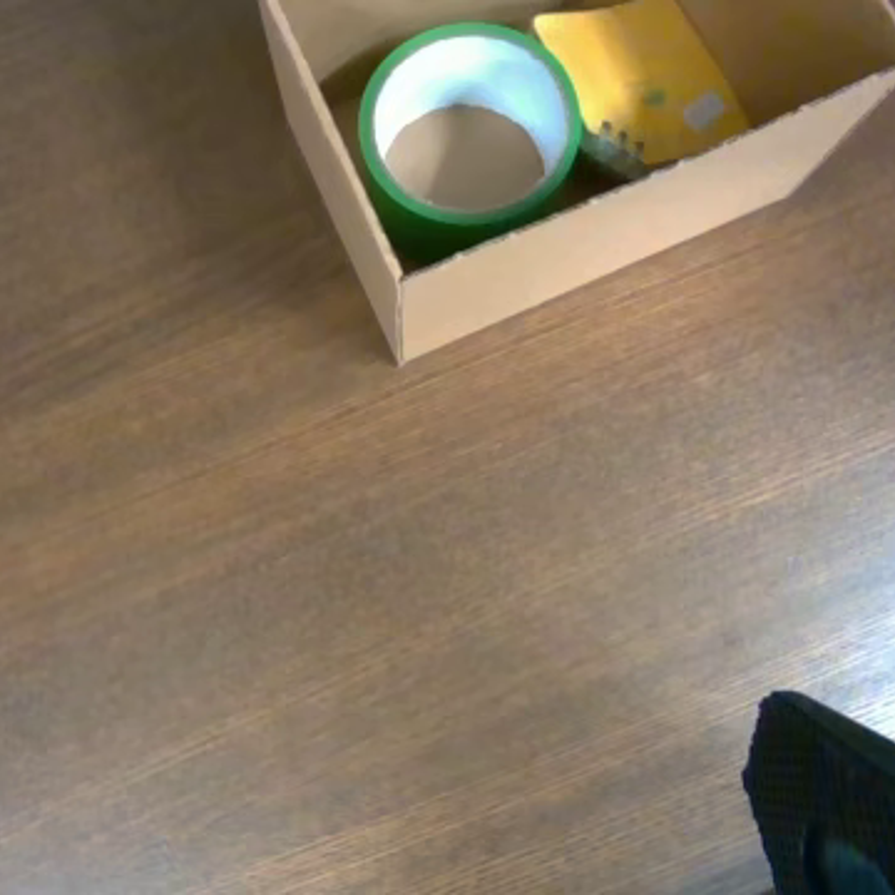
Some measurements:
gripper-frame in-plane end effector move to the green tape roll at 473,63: right by 4.5 centimeters, up by 6.9 centimeters
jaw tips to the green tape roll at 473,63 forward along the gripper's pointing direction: 31.8 centimeters
